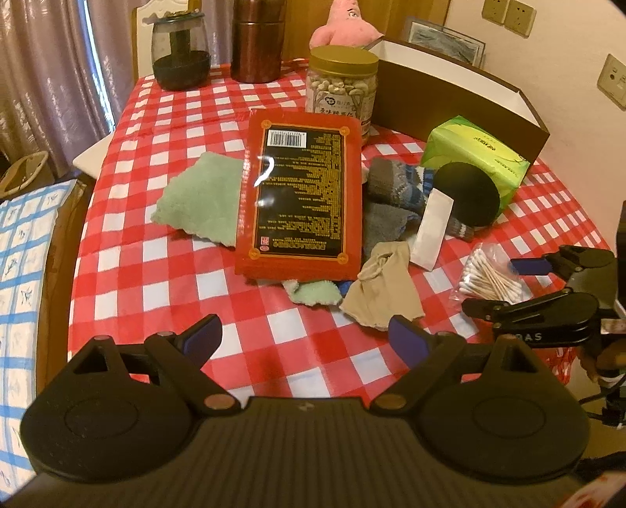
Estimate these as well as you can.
Cropping in from just one edge, from which edge, bottom or top, would the nut jar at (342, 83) survive longer than the red package?
Bottom
If someone accidentally deleted half the image and the green cloth at (198, 201) survived, which half went, right or left?
Right
